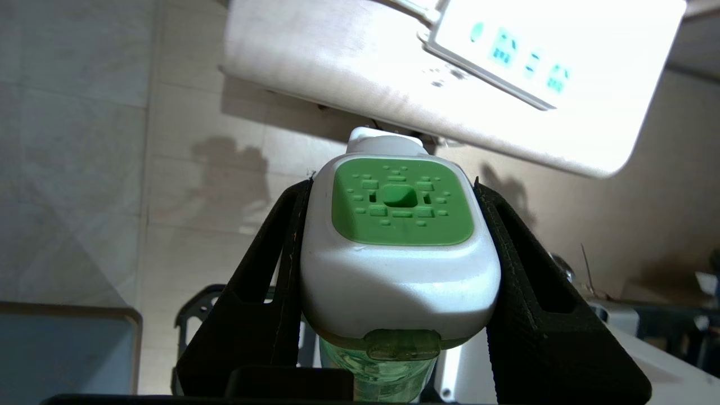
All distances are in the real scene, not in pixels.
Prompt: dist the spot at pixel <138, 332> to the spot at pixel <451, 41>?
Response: 121.5 cm

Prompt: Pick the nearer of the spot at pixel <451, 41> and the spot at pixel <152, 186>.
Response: the spot at pixel <451, 41>

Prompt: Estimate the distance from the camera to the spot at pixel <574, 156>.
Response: 42.1 cm

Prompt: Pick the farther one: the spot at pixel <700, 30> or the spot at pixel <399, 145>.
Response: the spot at pixel <700, 30>

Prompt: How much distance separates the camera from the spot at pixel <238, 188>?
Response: 110.3 cm

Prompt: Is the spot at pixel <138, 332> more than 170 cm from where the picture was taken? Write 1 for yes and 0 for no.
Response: 0

